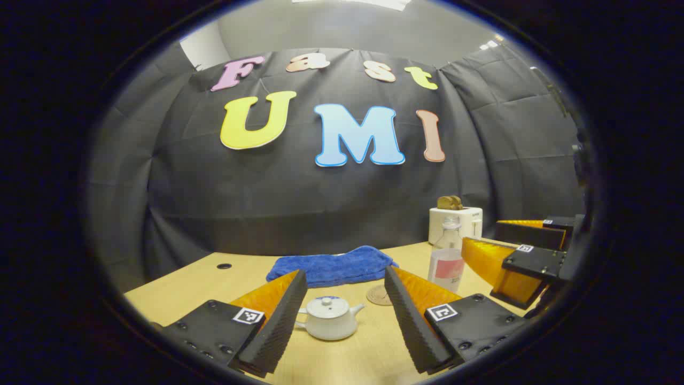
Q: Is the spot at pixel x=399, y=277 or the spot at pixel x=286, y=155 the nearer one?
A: the spot at pixel x=399, y=277
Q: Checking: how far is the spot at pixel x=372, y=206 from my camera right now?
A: about 27.0 in
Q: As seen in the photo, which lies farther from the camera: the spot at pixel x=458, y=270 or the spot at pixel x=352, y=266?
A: the spot at pixel x=352, y=266
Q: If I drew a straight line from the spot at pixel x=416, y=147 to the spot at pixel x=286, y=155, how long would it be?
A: about 22.8 in
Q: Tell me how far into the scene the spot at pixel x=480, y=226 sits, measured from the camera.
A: about 16.7 in
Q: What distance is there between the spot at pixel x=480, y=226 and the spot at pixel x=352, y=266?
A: about 17.5 in
